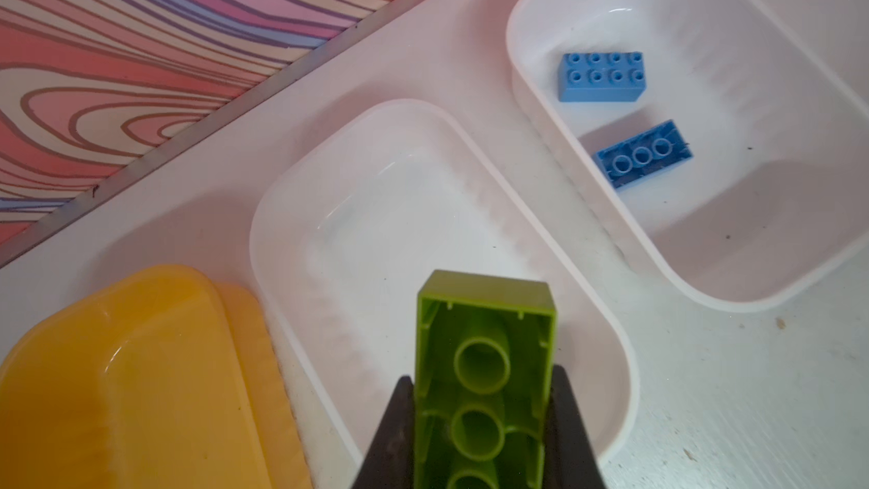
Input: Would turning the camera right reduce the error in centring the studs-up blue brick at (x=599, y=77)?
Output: yes
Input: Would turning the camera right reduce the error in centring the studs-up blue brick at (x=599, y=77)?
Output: yes
